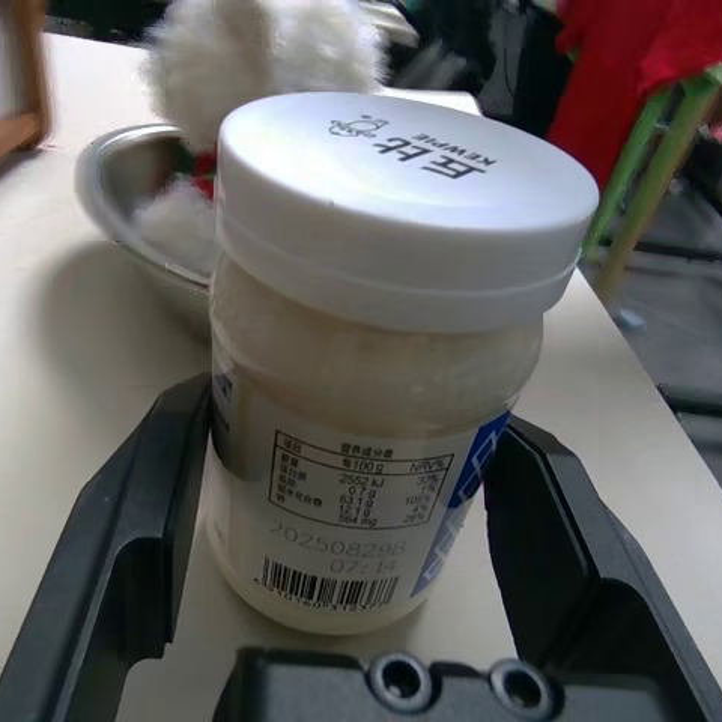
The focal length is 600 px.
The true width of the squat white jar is 4.6 cm.
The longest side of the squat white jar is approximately 9.6 cm.
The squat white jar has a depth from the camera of 7.5 cm.
